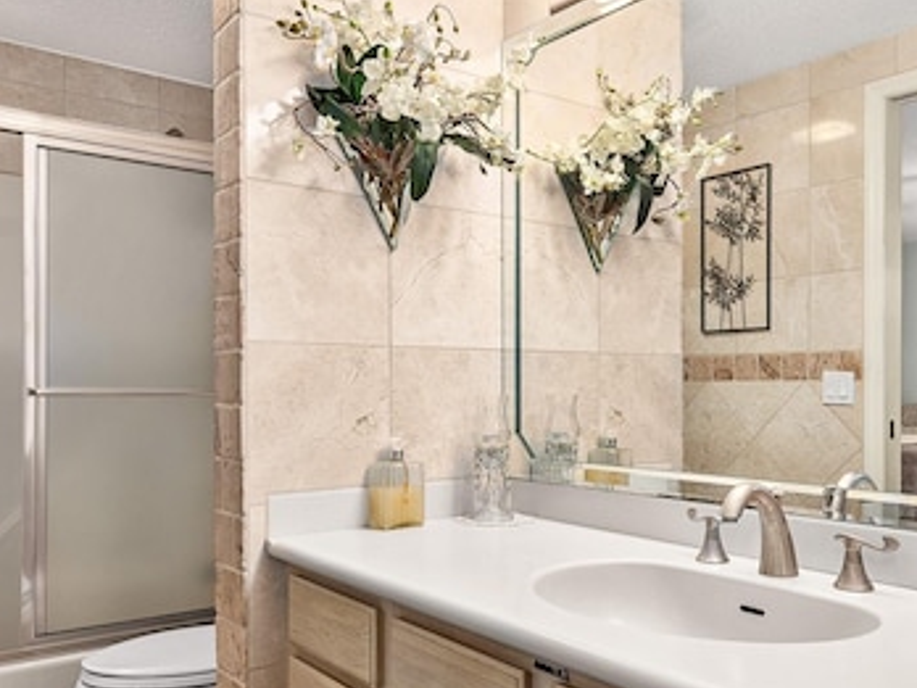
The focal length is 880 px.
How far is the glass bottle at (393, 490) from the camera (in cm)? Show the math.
Edges: (393, 439), (393, 529)
Actual span ~ 19.1 cm
Span in pixels = 529 - 439 = 90 px
Depth = focal length * actual span / span in pixels = 880 * 19.1 / 90 = 186.8 cm
